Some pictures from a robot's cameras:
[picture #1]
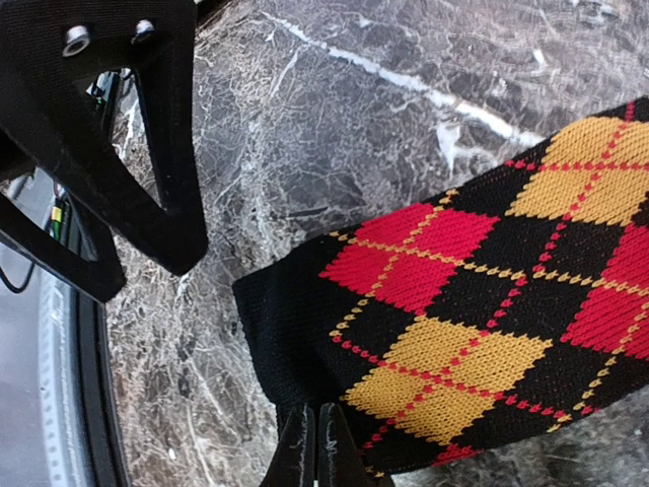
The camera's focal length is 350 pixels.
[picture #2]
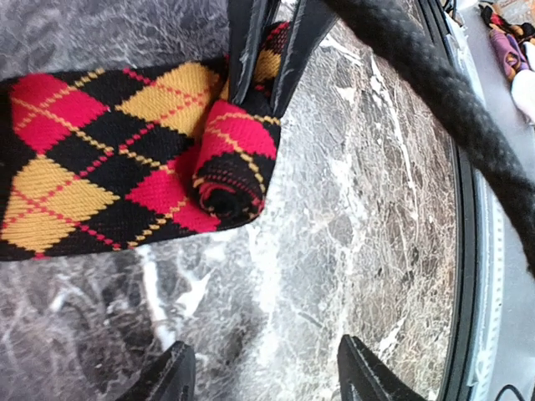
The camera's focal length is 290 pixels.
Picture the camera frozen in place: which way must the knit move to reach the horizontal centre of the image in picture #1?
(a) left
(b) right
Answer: a
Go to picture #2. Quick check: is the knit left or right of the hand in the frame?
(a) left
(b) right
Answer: a
